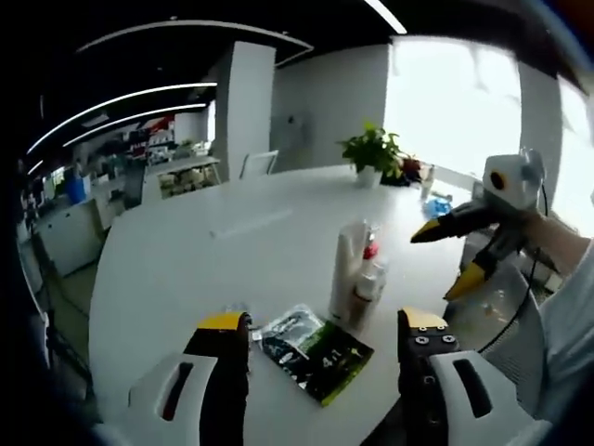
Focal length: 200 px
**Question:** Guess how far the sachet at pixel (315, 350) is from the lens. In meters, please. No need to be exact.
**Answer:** 0.25

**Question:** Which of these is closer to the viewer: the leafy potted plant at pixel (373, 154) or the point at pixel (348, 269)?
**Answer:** point at pixel (348, 269)

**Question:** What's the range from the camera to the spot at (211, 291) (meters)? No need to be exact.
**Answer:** 0.34

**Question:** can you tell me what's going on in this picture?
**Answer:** a gripper with yellow-tipped fingers is over a white table holding a packet, some bottles and a plant, while another gripper reaches in from the right.

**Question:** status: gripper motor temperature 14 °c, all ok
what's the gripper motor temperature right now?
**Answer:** the gripper motor is at 14 °c.

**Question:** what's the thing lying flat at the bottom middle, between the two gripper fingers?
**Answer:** a dark green packet

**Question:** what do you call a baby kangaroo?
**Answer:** a joey

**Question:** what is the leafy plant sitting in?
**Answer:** the leafy plant is in a white pot.

